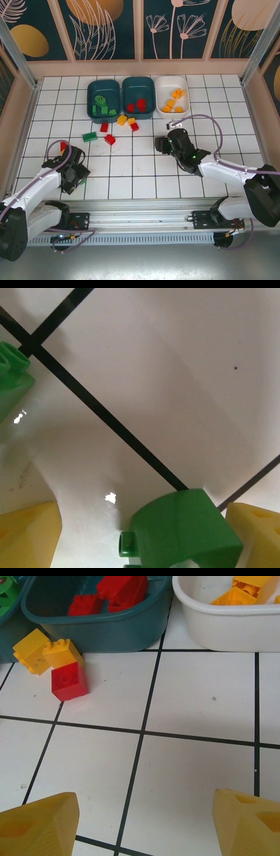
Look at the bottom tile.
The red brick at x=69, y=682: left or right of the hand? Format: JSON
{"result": "left"}
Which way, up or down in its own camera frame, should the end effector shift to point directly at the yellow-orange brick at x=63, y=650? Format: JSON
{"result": "up"}
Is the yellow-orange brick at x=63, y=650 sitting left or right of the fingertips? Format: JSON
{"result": "left"}
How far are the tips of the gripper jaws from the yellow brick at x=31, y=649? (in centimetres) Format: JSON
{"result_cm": 24.2}
